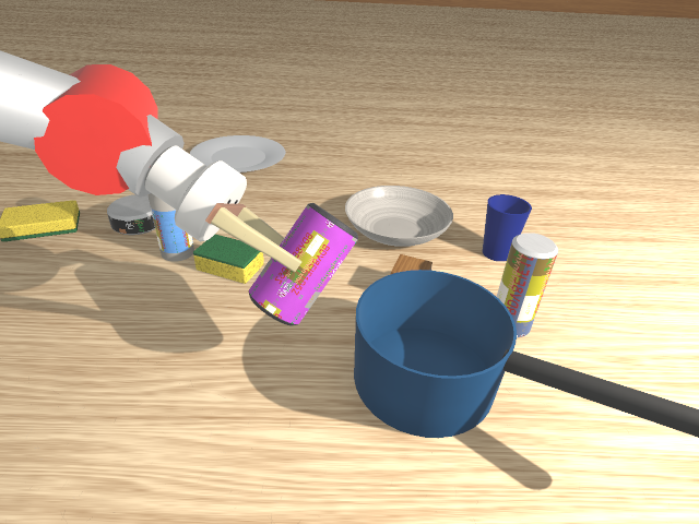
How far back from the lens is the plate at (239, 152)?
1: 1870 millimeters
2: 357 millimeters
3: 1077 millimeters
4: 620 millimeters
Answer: 3: 1077 millimeters
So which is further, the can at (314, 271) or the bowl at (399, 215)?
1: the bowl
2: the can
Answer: 1: the bowl
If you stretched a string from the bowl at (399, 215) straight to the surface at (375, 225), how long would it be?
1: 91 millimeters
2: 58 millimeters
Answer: 2: 58 millimeters
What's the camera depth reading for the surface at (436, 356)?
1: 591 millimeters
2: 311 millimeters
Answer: 1: 591 millimeters
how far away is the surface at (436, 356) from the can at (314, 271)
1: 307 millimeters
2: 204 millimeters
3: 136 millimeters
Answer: 2: 204 millimeters
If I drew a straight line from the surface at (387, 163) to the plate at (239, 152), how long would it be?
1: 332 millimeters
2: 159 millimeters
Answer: 1: 332 millimeters
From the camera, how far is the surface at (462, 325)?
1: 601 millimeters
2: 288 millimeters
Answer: 1: 601 millimeters
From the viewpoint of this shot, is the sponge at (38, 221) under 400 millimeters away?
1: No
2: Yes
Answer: 1: No
